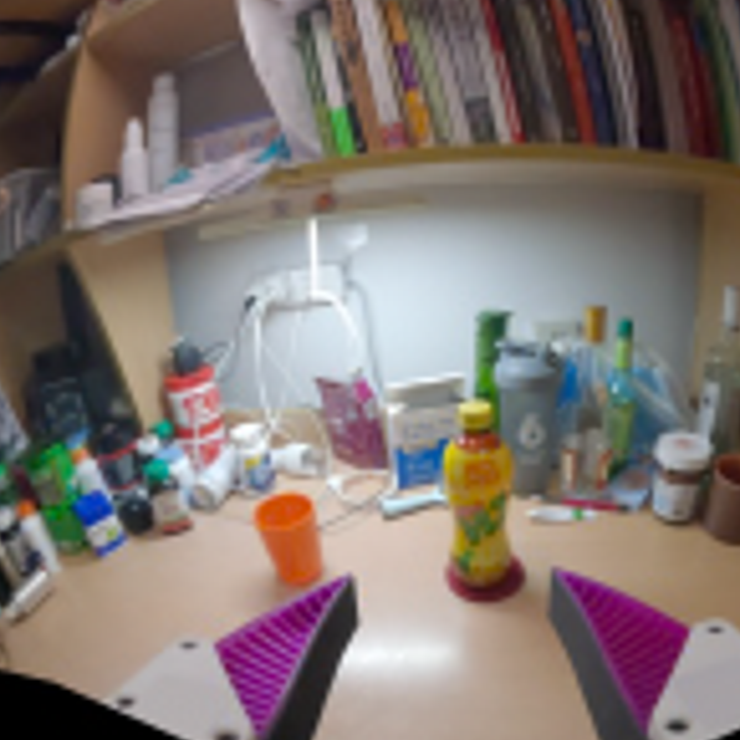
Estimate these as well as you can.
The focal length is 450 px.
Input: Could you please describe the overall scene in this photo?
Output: The photo shows a cluttered wooden desk with many bottles and containers along its back and left side, and open space near the front. A shelf filled with books runs above it, and white cables hang from a power strip on the wall. Two gripper fingers with purple ridged pads reach in from the bottom of the view.
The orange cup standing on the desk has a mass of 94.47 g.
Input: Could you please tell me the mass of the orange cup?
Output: The orange cup has a mass of 94.47 g.
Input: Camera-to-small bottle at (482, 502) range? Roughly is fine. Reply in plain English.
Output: Around 16 inches.
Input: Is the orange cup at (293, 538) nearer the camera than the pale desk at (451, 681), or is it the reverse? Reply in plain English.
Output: The pale desk.
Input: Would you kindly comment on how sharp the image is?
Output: The image is rather blurry, so the small text on the labels is hard to read.
